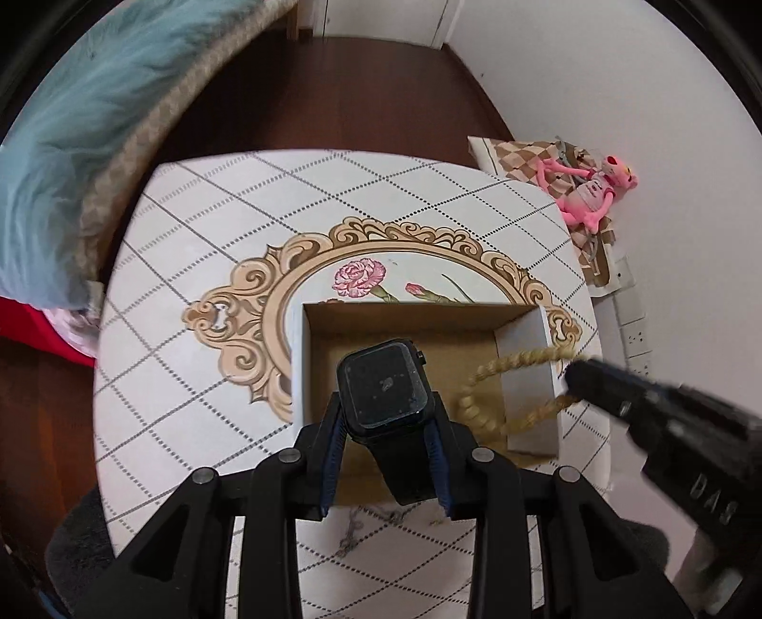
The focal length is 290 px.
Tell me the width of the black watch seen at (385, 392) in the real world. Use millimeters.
31
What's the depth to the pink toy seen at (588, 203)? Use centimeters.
57.0
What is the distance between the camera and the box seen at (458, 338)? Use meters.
0.253
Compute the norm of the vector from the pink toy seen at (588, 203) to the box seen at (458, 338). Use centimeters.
65.0
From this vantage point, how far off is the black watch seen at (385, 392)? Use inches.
4.1
